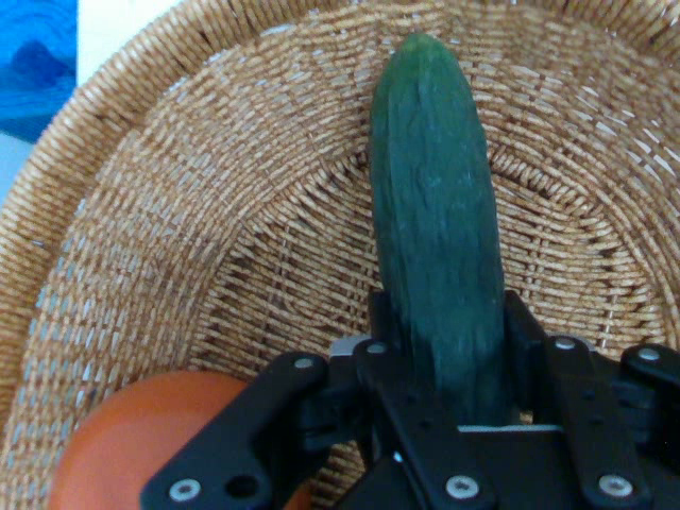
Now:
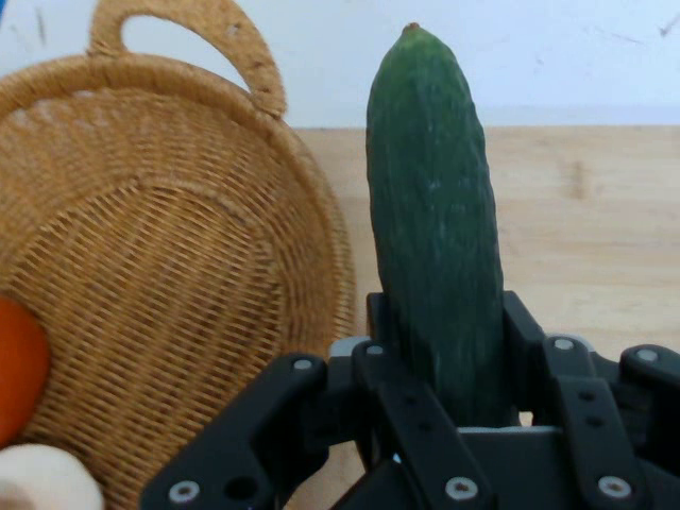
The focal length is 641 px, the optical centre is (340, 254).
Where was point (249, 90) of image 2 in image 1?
out of view
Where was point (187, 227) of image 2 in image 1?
hidden
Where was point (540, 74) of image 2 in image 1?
out of view
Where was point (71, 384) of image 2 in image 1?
[338, 482]
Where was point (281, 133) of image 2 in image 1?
out of view
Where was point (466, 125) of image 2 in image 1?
moved
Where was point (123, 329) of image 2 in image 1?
hidden
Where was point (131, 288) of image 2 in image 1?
hidden
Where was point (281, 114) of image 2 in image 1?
out of view
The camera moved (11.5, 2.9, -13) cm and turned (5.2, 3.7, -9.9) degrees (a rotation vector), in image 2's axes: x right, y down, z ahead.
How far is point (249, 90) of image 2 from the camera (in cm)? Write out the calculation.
Same point in image 1: out of view, so can't triangulate
Depth: about 29.1 cm
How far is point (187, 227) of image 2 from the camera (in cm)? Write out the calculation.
Same point in image 1: hidden, so can't triangulate
Depth: about 36.7 cm
